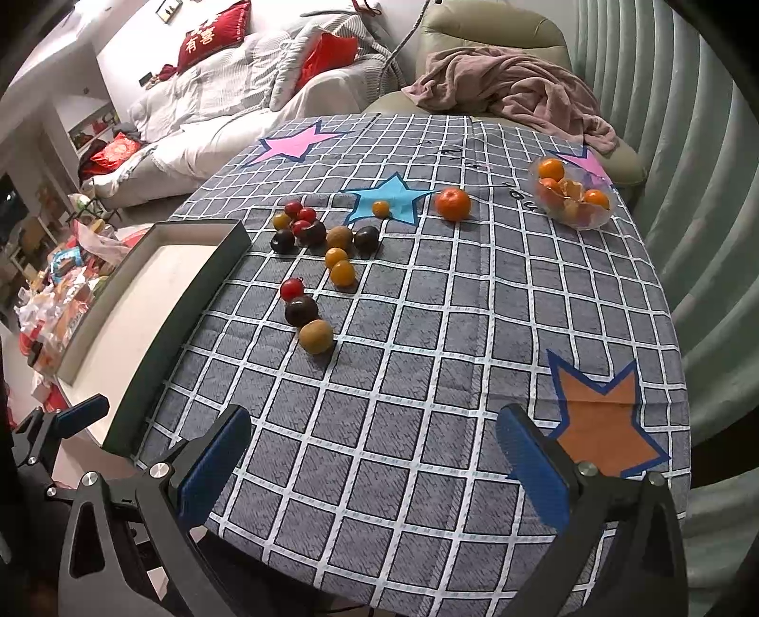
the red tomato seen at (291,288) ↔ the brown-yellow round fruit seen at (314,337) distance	62 mm.
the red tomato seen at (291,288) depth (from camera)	254 mm.
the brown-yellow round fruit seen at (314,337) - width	27 mm.
